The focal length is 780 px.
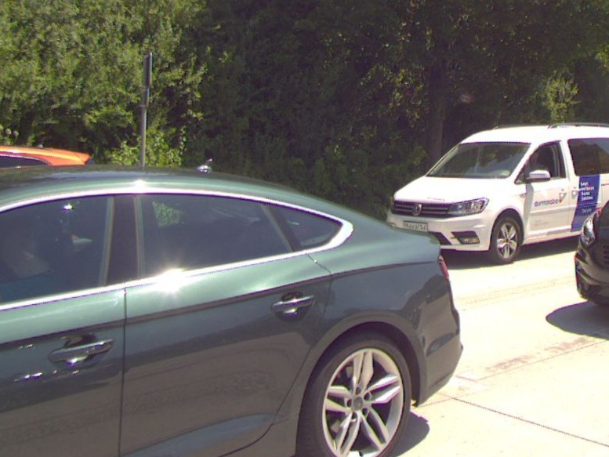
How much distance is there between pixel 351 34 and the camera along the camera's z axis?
1991cm

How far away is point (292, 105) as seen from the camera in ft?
54.5

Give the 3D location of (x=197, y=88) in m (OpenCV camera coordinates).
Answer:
(-2.07, -2.63, 15.05)

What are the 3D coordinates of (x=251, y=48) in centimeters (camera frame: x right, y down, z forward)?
(-112, -366, 1627)

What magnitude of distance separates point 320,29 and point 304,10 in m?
1.11

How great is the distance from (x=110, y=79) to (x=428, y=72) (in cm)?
784

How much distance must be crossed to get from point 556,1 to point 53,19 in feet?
33.1

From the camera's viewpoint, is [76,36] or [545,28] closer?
[76,36]

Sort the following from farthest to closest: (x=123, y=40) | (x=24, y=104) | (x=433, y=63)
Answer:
(x=433, y=63)
(x=123, y=40)
(x=24, y=104)

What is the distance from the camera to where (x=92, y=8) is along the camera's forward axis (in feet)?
47.1

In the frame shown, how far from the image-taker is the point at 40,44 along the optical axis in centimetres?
1289

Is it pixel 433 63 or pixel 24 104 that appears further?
pixel 433 63

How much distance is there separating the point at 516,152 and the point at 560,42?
4.86 metres

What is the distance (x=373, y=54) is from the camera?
20.8m

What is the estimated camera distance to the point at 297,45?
17015mm

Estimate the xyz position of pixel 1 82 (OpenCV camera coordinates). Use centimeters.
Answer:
(-486, -228, 1265)

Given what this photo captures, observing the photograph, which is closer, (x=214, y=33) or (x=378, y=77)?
(x=214, y=33)

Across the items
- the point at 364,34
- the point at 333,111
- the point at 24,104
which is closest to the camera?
the point at 24,104

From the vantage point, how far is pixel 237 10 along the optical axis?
18.3m

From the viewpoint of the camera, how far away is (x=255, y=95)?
654 inches

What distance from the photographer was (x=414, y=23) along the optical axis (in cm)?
1627

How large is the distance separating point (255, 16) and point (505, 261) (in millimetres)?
9099

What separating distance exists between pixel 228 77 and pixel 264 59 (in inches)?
49.1
